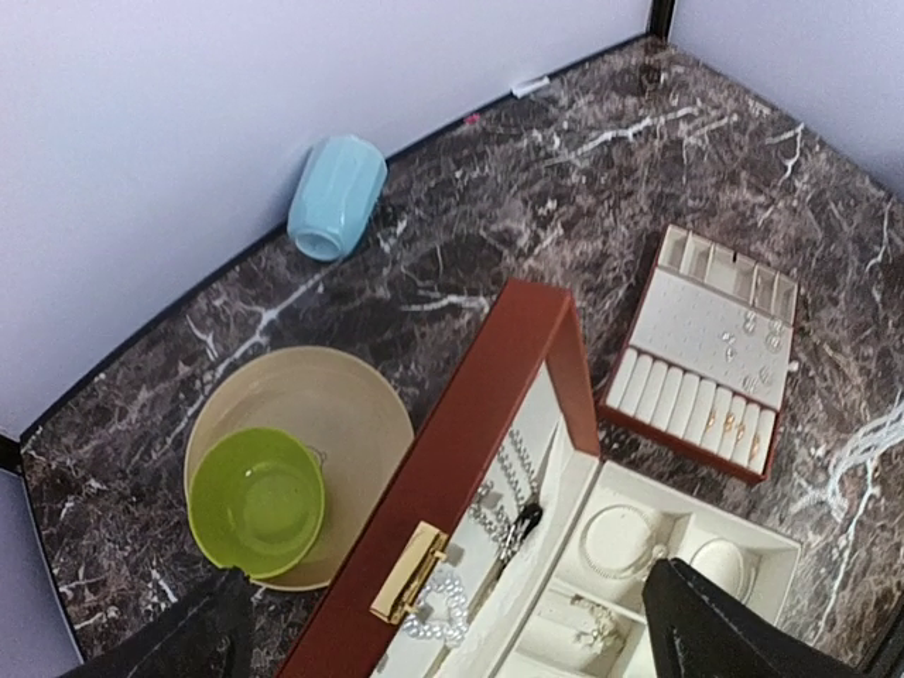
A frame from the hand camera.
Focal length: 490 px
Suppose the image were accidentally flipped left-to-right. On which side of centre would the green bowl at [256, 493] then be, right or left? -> right
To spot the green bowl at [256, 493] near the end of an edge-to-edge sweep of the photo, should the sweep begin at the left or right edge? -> right
